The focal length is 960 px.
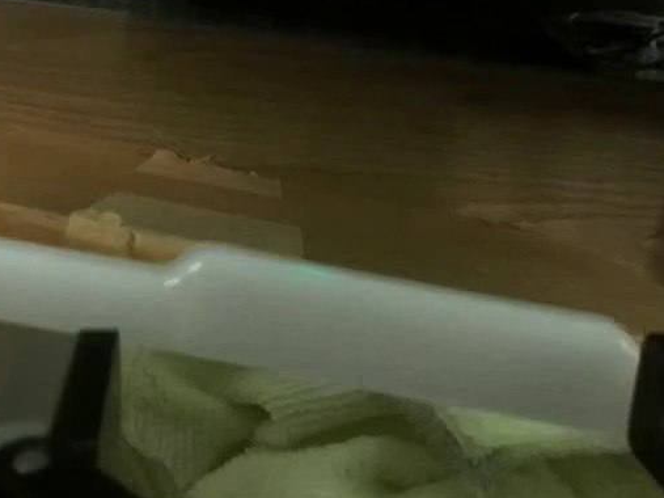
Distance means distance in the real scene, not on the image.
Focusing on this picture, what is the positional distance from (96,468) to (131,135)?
42.9cm

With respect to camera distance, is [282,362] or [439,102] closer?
[282,362]

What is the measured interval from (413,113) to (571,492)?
1.032 ft

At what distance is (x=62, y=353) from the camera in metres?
0.264

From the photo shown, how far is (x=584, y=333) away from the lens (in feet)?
0.594

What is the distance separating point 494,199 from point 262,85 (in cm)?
14.2

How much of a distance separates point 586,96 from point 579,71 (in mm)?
14

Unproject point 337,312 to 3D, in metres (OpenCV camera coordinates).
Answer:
(0.001, 0.011, 0.174)

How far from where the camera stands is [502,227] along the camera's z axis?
519 mm

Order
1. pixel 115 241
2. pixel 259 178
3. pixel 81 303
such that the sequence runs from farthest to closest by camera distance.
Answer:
pixel 259 178
pixel 115 241
pixel 81 303

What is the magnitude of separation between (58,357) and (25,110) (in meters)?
0.291

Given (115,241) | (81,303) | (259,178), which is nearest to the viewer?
(81,303)

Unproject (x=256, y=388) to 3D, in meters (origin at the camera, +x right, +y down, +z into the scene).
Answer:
(-0.019, 0.035, 0.238)

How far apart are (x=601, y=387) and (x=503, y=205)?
36.9 cm

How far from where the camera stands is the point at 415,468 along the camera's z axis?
231 millimetres

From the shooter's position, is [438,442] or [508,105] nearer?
[438,442]

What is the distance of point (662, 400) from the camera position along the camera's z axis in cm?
15.9

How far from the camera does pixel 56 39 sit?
51.3 centimetres

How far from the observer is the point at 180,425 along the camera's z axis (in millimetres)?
241

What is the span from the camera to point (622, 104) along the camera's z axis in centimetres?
54.1

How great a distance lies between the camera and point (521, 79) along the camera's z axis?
1.756 ft

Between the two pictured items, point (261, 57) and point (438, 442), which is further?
point (261, 57)

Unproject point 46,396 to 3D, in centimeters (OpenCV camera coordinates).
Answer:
(-8.2, 4.2, 26.8)
